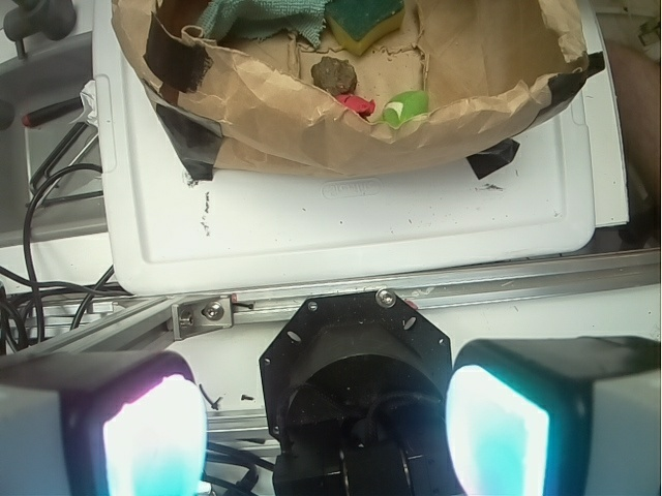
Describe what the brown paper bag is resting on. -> The brown paper bag is resting on a white plastic lid or board.
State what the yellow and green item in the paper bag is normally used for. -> Scrubbing and cleaning dishes or surfaces
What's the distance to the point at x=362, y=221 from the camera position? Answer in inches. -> about 10.6 in
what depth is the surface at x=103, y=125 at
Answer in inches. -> about 11.2 in
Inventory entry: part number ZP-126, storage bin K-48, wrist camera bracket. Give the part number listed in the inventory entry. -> ZP-126
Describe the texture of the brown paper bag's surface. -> The bag's paper surface is crinkled and creased.
